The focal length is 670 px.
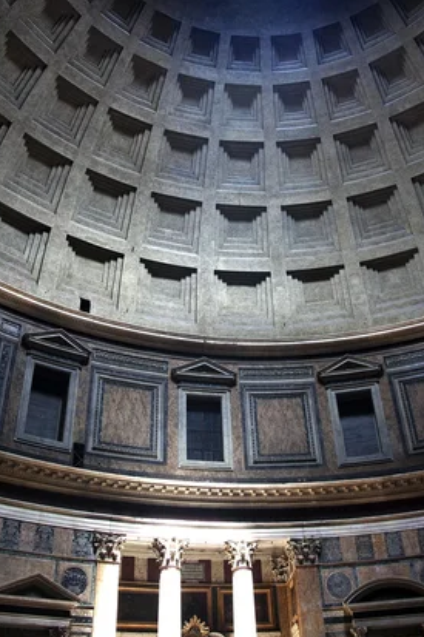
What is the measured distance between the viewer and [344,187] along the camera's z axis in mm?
21901

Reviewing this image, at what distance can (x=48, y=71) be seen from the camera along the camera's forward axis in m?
19.5

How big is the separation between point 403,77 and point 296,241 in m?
6.28

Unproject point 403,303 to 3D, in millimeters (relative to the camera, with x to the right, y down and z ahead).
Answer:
(5899, -486, 20754)

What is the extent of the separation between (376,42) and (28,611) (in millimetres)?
18562

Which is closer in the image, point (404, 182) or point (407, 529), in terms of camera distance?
point (407, 529)

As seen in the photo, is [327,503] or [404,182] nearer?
[327,503]

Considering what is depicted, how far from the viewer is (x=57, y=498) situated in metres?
16.5

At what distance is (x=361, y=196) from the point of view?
21888 millimetres

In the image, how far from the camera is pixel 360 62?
69.5 feet

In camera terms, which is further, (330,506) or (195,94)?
(195,94)

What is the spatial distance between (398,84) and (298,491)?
13.1m

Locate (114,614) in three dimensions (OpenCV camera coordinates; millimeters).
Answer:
(-2201, 6687, 15933)

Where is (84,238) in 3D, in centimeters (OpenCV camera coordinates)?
(-388, -244, 2034)

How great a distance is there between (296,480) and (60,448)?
6.29m

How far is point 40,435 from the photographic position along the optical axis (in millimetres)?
17417

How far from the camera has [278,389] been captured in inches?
787

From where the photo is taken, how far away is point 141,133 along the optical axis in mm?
21595

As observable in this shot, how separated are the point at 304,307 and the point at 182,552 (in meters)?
8.31

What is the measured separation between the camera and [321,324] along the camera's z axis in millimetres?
21075

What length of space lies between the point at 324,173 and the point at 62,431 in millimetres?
11704
